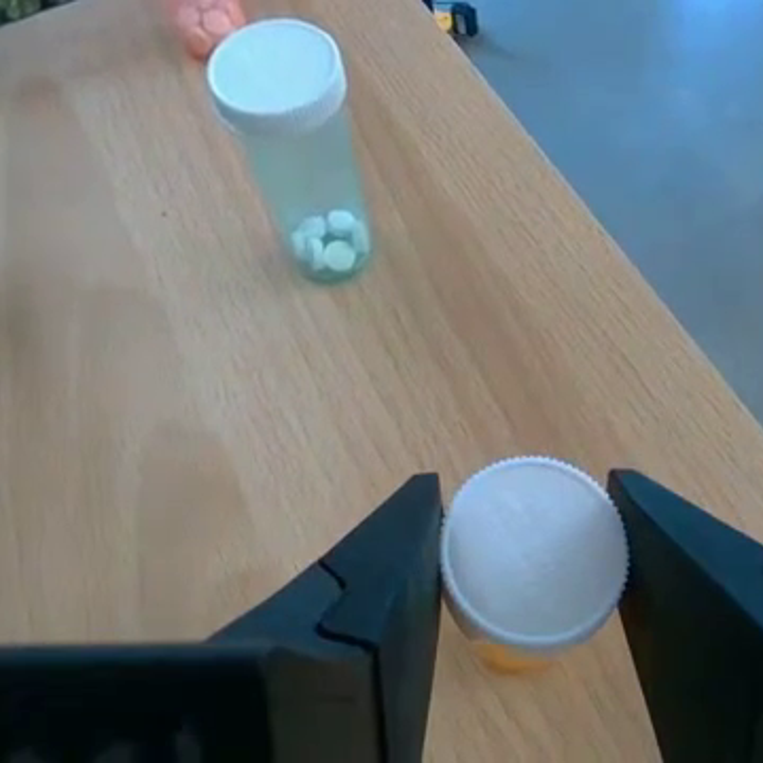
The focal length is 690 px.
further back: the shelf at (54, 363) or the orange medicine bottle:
shelf
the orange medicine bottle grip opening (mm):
27
